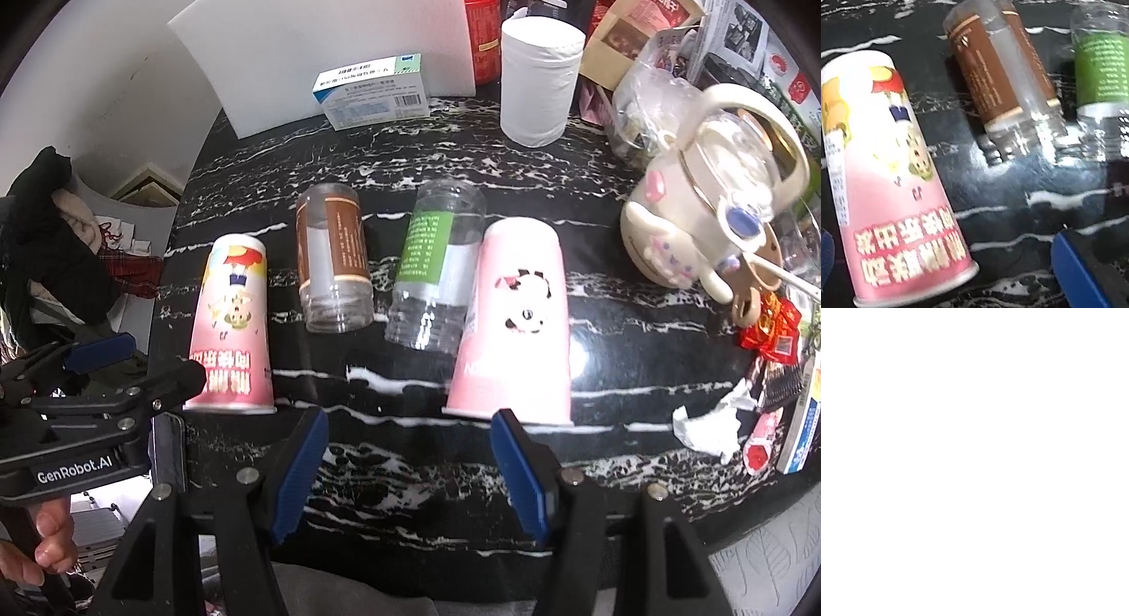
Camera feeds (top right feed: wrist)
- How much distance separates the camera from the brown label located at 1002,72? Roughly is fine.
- About 215 mm.
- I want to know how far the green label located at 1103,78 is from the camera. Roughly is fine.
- Around 223 mm.
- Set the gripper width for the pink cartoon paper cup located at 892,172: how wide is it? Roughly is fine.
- The pink cartoon paper cup located at 892,172: about 70 mm.
